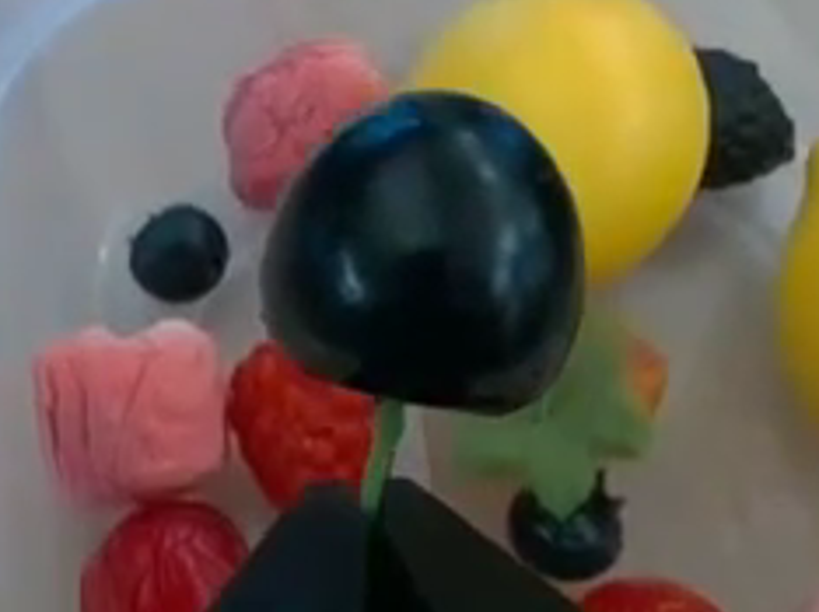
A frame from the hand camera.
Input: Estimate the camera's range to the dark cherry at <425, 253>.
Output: 0.096m
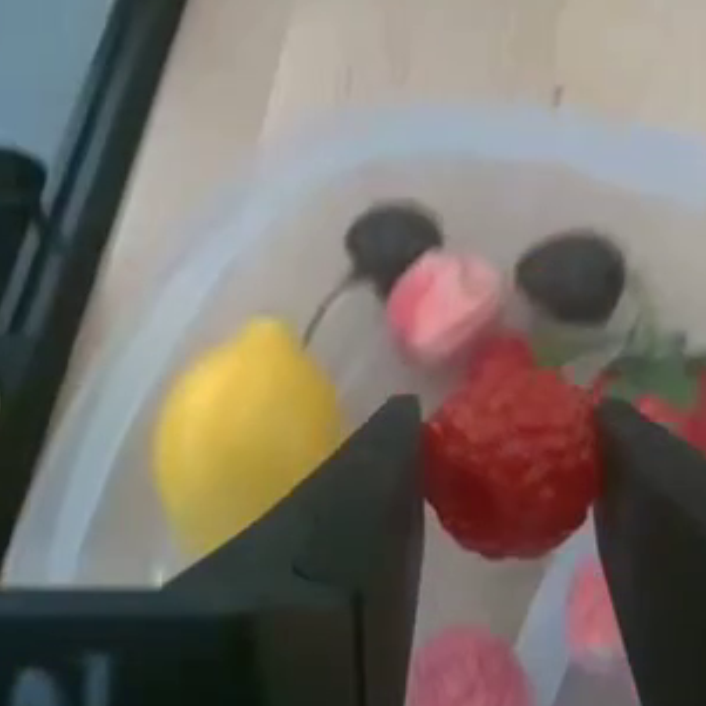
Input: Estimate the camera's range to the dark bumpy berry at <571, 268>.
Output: 0.180m
